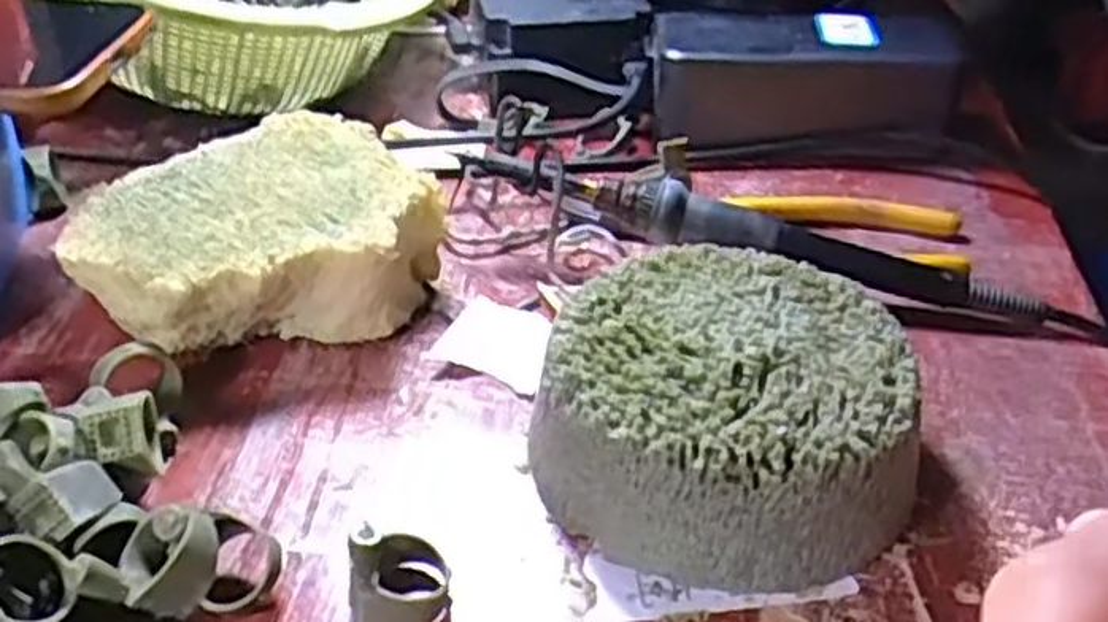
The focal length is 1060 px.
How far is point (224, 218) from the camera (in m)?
0.352
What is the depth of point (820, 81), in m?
0.445
